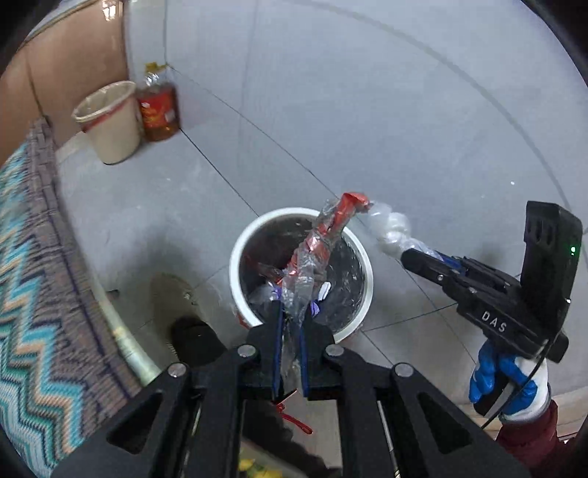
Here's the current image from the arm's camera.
(1) Give a pixel on the oil bottle, and its distance along the optical axis in millimetres. Not visible? Then just say "absent".
Solution: (159, 110), 651mm
(2) How far does the camera sit from point (436, 110), in millimetres?
Solution: Its depth is about 187mm.
(3) Say which is more distant from the camera: point (404, 329) or the white trash bin near (362, 265). Not visible? Then just say "absent".
Solution: Probably point (404, 329).
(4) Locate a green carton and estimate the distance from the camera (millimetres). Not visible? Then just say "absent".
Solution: absent
